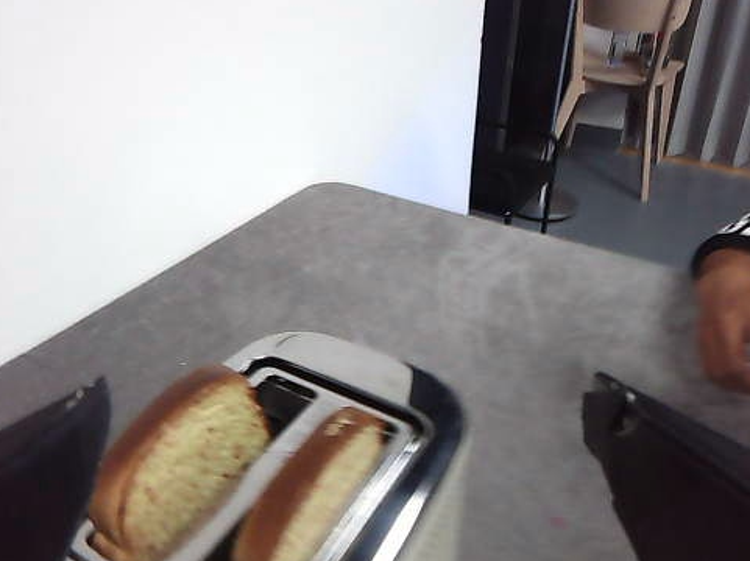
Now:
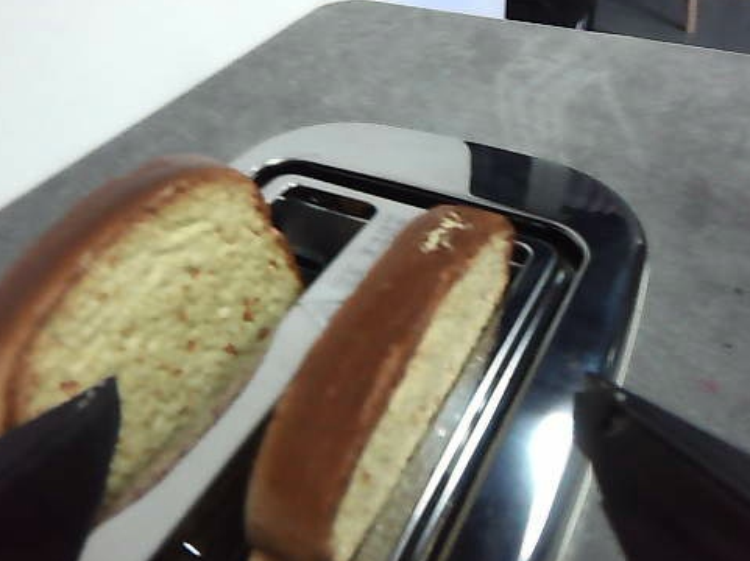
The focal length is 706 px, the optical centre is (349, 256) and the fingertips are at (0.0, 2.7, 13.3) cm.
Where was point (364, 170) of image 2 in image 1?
[313, 368]
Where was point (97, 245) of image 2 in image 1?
[169, 419]
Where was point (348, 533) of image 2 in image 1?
out of view
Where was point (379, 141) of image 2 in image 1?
[325, 349]
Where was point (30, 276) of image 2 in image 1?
[137, 434]
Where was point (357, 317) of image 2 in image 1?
[295, 465]
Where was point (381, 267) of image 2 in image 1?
[309, 440]
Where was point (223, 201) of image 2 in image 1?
[232, 393]
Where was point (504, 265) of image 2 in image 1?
[377, 439]
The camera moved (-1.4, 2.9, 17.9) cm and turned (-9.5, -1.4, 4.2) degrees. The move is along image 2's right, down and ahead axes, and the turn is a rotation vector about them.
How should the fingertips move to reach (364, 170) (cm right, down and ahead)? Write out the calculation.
In image 1: (313, 368)
Lens distortion: small
Without the rotation = (313, 368) rotated by (9.5, 1.4, -4.2) degrees = (335, 252)
Shift in y = 252 − 170 = 82 px
Pixels from centre = 252 − 256 = -4 px
Depth = (focal length × move down − pixels from centre × move ahead) ÷ shift = (706 × 2.9 − (-4) × 17.9) ÷ 82 = (2047.4 − (-71.6)) ÷ 82 = 2119 ÷ 82 = 25.8 cm
Right of the camera = (x − centre x) × depth ÷ focal length = (364 − 349) × 25.8 ÷ 706 = 0.5 cm
Down from the camera = (y − centre y) × depth ÷ focal length = (170 − 256) × 25.8 ÷ 706 = -3.1 cm
Offset = (right, down, depth) − fingertips = (0.5, -3.1, 25.8) − (0.0, 2.7, 13.3) = (0.5, -5.8, 12.5) cm
Between the fingers? no
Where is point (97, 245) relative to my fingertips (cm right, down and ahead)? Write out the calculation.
In image 1: (169, 419)
Lens distortion: small
Without the rotation = (169, 419) rotated by (9.5, 1.4, -4.2) degrees = (199, 310)
Shift in x = 199 − 97 = 102 px
Pixels from centre = 199 − 349 = -150 px
Depth = (focal length × move right − pixels from centre × move ahead) ÷ shift = (706 × (-1.4) − (-150) × 17.9) ÷ 102 = (-988.4 − (-2685)) ÷ 102 = 1696.6 ÷ 102 = 16.6 cm
Right of the camera = (x − centre x) × depth ÷ focal length = (97 − 349) × 16.6 ÷ 706 = -5.9 cm
Down from the camera = (y − centre y) × depth ÷ focal length = (245 − 256) × 16.6 ÷ 706 = -0.3 cm
Offset = (right, down, depth) − fingertips = (-5.9, -0.3, 16.6) − (0.0, 2.7, 13.3) = (-5.9, -3.0, 3.3) cm
Between the fingers? no
